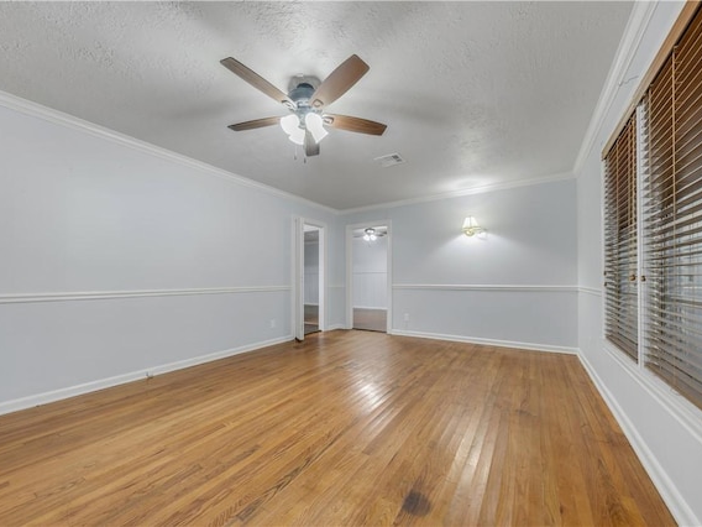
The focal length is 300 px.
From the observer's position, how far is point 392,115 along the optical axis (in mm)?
2569

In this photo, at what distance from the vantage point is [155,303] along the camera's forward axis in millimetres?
3158

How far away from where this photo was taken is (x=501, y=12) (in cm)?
159

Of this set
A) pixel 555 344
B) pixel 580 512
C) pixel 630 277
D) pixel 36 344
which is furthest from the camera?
pixel 555 344

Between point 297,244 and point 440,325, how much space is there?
107 inches

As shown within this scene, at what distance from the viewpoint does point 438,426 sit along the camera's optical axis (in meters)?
2.12

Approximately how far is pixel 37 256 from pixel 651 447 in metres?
4.34

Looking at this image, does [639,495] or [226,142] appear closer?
[639,495]

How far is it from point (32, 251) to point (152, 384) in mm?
1515

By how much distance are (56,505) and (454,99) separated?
3.38 metres

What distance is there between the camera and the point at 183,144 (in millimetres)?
3074

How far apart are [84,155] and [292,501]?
3261 millimetres

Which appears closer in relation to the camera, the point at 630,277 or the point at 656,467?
the point at 656,467

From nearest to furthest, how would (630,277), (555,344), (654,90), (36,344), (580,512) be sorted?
(580,512)
(654,90)
(630,277)
(36,344)
(555,344)

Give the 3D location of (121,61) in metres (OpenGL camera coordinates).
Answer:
(-1.48, 1.30, -1.89)

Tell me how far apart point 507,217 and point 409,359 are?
101 inches

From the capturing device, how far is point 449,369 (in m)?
3.40

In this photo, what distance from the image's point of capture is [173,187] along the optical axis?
3.35 m

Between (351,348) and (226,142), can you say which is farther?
(351,348)

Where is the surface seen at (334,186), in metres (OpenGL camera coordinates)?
(-0.26, 1.15, -4.47)

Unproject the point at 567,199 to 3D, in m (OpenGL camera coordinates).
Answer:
(2.90, 0.85, -4.12)

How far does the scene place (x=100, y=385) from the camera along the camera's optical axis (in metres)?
2.68

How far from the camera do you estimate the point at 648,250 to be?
1715mm
